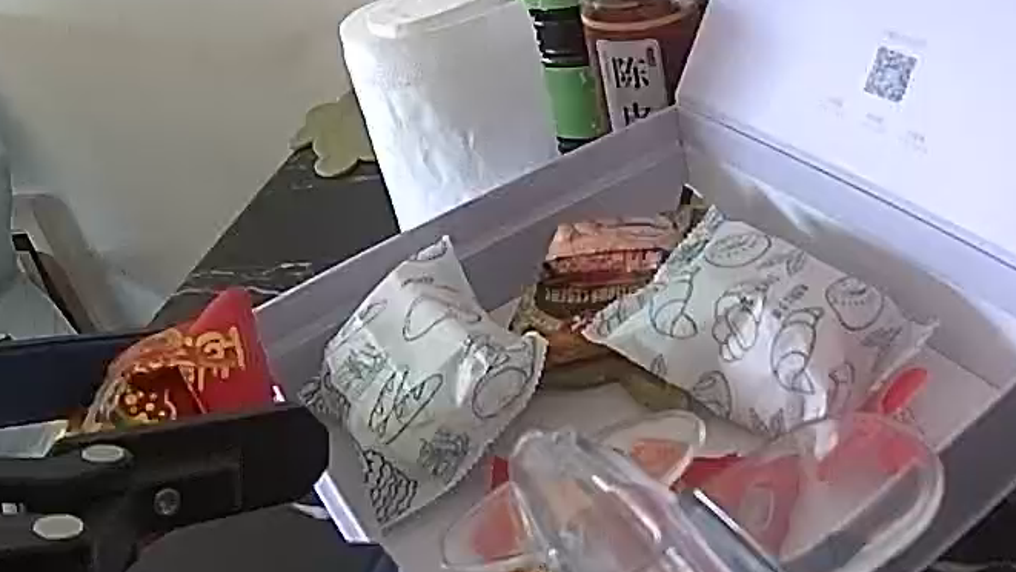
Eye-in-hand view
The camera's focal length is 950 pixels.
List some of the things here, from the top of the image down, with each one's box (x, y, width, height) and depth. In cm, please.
- plastic spice jar: [543, 63, 66, 88]; 51.7 cm
- white patterned snack packet: [584, 209, 349, 226]; 31.0 cm
- white patterned snack packet: [301, 238, 243, 291]; 32.0 cm

